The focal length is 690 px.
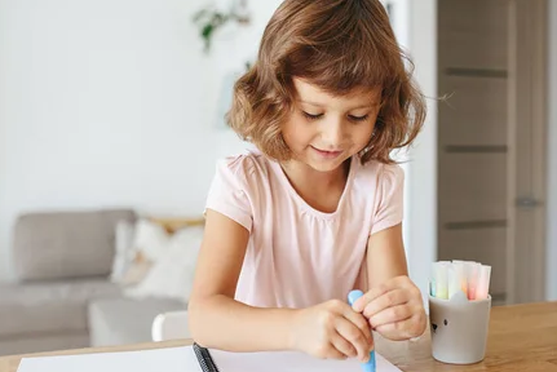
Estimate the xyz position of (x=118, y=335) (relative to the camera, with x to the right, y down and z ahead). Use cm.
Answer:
(-66, 61, 289)

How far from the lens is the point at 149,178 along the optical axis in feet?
14.9

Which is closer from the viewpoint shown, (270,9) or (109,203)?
(270,9)

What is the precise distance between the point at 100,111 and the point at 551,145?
2.70 meters

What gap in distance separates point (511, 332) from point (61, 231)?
349 centimetres

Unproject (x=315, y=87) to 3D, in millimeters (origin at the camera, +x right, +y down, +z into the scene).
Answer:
(53, -139, 970)

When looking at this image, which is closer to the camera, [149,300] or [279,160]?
[279,160]

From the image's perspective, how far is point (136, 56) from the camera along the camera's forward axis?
4.49 metres

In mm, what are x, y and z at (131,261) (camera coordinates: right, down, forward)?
(-829, 426, 3949)

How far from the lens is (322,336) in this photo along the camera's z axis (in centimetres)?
77

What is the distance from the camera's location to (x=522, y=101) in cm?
326

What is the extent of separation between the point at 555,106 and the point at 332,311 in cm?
282

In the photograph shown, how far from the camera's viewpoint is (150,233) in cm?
392

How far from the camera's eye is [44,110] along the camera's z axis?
4303mm

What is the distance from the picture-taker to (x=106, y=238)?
4.20 metres

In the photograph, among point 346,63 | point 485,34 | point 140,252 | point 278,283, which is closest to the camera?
point 346,63

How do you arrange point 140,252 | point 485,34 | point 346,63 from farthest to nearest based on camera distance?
point 140,252
point 485,34
point 346,63

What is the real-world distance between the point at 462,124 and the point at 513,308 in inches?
82.1

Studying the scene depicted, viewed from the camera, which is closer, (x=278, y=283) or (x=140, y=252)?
(x=278, y=283)

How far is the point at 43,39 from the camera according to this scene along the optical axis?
4.29 m

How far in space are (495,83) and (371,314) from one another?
8.74 feet

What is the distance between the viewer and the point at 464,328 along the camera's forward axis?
0.90 m

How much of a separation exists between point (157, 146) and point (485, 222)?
2.24 meters
